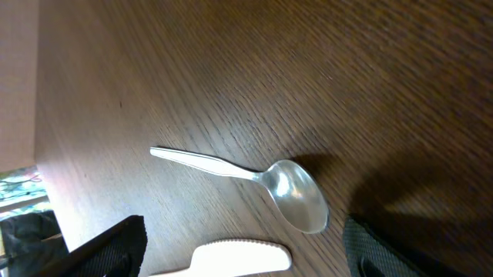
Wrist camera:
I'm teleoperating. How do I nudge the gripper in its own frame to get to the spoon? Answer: right by 0.019 meters, then up by 0.009 meters, then forward by 0.015 meters
